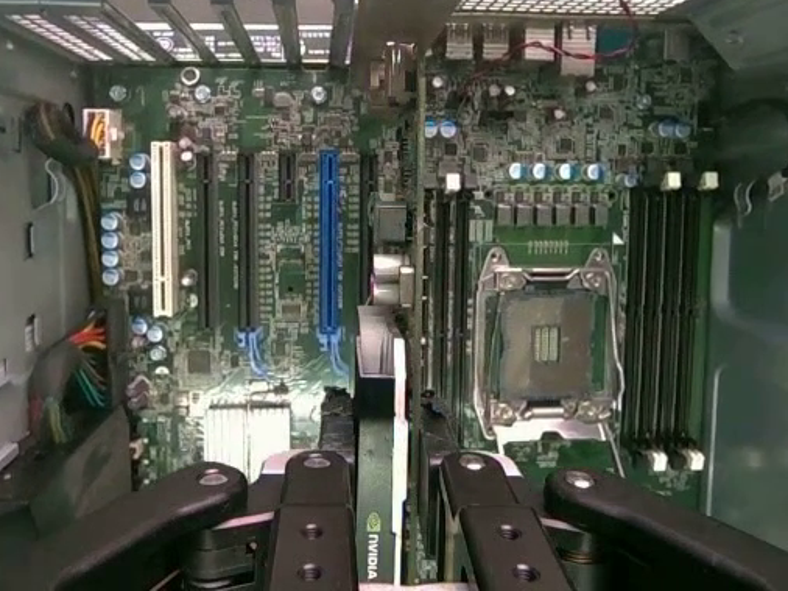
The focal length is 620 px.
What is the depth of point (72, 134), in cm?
26.4
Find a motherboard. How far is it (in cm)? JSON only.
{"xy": [259, 189], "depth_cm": 31.2}
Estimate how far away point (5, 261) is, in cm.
23.2
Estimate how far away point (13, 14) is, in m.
0.209
